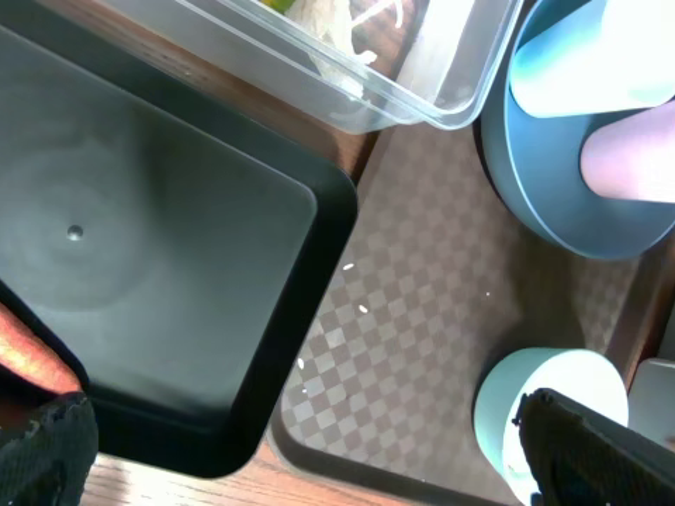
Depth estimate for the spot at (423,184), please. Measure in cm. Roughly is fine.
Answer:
33 cm
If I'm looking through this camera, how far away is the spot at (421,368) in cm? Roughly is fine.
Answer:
34 cm
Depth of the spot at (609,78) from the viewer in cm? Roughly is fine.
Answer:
28 cm
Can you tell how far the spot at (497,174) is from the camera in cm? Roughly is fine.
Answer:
33 cm
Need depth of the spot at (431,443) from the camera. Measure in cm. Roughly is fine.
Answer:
35 cm
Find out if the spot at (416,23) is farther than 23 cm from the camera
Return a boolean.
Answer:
True
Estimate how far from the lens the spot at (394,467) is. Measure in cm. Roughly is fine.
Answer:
33 cm
